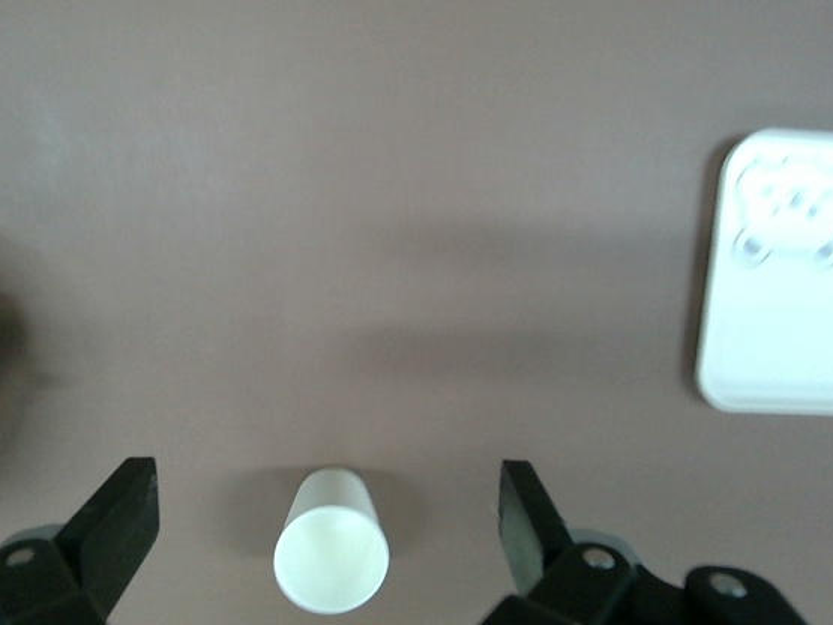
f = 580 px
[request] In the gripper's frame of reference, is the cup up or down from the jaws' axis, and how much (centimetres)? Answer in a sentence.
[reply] Relative to where the jaws point in the wrist view, the cup is 14.9 cm down.
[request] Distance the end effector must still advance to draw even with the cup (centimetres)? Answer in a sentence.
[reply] The gripper's remaining advance to be level with the cup is 20.6 cm.
